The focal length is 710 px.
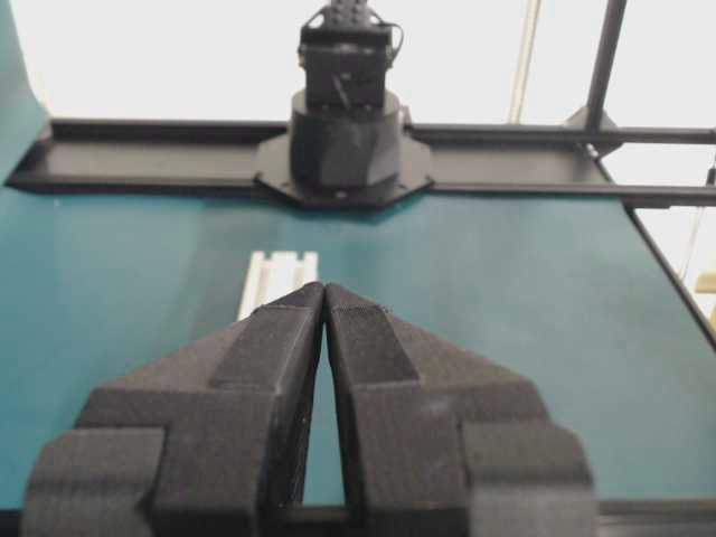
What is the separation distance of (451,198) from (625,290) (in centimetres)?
23.0

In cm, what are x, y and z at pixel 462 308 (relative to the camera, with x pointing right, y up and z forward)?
(10.2, -3.9, 62.0)

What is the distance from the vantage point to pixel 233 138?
932mm

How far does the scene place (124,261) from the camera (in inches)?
26.62

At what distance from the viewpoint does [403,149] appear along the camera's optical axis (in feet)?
2.950

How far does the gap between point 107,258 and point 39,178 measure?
197 millimetres

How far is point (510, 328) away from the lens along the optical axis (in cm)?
59.6

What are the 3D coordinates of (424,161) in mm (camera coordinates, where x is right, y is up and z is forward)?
(96, 124, 866)

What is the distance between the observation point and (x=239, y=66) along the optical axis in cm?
112.2

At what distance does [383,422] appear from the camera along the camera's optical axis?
0.090m

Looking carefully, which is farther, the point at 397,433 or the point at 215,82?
the point at 215,82

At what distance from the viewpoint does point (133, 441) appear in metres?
0.085

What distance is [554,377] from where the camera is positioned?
54.3cm

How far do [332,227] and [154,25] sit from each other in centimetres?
54.5

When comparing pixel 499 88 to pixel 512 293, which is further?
pixel 499 88

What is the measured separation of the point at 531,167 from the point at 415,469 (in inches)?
33.12

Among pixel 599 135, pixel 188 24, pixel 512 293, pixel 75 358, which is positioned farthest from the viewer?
pixel 188 24

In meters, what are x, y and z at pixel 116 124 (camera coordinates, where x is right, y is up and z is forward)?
(-0.301, 0.183, 0.937)

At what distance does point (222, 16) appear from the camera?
1076mm

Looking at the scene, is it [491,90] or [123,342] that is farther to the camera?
[491,90]

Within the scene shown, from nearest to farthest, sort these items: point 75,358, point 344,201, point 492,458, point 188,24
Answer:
point 492,458 < point 75,358 < point 344,201 < point 188,24

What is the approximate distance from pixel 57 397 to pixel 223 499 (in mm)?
475

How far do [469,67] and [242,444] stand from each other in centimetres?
115.8
